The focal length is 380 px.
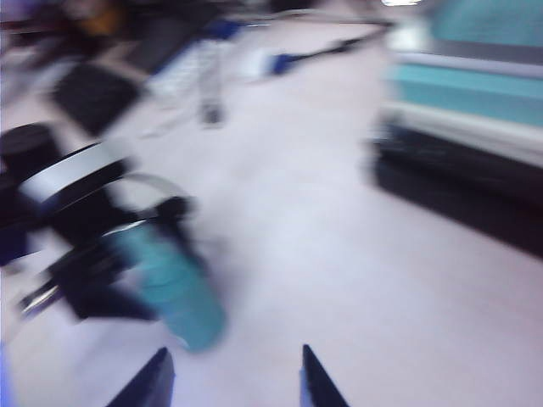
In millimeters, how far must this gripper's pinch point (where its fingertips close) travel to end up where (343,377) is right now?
200

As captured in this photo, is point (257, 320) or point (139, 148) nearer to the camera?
point (257, 320)

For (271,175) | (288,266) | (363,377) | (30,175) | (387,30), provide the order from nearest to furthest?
(363,377) < (30,175) < (288,266) < (271,175) < (387,30)

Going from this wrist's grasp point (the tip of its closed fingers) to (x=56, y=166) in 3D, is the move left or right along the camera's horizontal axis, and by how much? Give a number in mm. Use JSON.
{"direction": "left", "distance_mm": 142}

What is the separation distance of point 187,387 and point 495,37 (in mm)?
345

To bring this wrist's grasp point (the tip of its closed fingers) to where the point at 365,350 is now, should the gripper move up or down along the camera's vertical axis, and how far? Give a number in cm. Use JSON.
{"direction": "down", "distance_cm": 6.7}

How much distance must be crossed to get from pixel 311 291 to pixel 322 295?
1.1 cm

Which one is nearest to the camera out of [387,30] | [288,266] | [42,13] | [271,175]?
[288,266]

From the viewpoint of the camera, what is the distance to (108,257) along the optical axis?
303mm

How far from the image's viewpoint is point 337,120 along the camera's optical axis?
43.4 cm

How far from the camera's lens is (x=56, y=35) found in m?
0.925

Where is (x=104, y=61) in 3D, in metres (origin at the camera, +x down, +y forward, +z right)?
(-0.308, 0.847, -0.374)

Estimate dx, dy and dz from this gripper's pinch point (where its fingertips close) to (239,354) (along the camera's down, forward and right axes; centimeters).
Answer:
(8.7, 22.0, -2.1)

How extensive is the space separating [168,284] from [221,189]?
186mm

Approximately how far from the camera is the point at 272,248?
1.200ft

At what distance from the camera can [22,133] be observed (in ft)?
0.991

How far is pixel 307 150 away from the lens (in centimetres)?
42.6

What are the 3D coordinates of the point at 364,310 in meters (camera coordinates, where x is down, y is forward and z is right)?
(0.081, 0.290, 0.066)

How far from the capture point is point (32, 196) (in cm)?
26.3

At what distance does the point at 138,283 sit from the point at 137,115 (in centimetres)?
45.0

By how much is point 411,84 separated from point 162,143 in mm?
401

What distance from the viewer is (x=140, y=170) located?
0.558m

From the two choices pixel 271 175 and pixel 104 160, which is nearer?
pixel 104 160

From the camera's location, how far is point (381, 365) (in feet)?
0.860

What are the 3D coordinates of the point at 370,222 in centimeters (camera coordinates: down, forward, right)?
(1.8, 33.4, 8.1)

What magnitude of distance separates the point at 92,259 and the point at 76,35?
0.822m

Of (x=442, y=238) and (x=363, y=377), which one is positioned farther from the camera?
(x=442, y=238)
